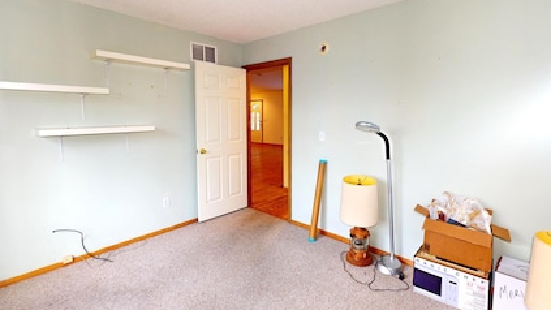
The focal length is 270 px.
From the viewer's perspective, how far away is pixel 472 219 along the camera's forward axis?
201 cm

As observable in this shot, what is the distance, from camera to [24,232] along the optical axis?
88.3 inches

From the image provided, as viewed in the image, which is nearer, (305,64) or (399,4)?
(399,4)

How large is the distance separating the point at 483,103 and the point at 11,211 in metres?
3.74

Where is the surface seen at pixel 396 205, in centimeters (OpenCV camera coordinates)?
(112, 45, 256)

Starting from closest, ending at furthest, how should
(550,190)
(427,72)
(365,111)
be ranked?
(550,190) < (427,72) < (365,111)

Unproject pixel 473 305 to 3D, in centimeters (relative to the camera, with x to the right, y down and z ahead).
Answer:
(133, 100, 192)

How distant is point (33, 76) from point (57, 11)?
59 centimetres

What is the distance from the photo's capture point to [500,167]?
200cm

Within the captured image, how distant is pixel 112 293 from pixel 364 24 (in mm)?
3133

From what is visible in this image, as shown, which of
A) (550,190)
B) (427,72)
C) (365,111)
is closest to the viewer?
(550,190)

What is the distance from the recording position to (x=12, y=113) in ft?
6.77

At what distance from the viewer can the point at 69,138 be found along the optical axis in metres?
2.38

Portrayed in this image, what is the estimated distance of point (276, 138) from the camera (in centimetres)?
1005

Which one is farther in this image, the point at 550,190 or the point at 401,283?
the point at 401,283

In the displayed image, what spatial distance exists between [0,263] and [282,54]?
10.6ft

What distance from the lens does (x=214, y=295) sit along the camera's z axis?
82.9 inches

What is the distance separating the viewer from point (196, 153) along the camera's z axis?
330cm

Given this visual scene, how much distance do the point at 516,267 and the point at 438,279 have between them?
1.58 ft

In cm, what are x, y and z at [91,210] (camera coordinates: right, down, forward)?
(-173, 50, 259)

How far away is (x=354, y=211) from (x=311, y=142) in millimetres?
970

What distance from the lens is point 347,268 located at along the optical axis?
8.10 feet
